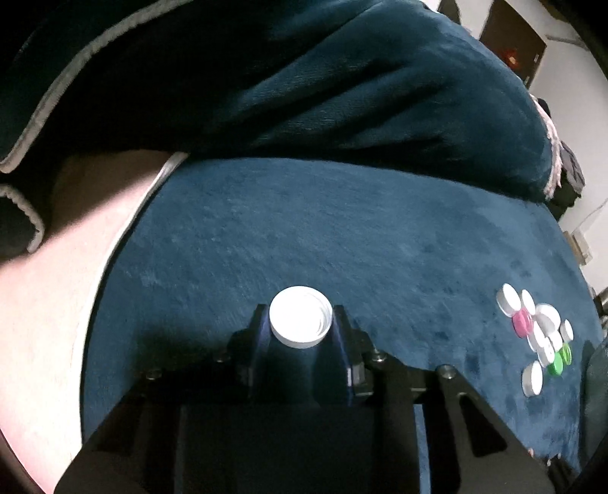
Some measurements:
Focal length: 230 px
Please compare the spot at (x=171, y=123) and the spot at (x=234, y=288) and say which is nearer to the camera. the spot at (x=234, y=288)
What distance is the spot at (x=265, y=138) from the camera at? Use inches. 8.0 inches
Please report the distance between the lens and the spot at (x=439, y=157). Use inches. 9.7 inches
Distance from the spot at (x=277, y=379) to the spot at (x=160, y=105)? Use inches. 8.5 inches
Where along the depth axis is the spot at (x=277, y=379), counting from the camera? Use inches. 3.9 inches
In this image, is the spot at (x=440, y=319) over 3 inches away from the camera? yes
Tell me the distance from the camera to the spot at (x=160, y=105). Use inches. 5.5 inches
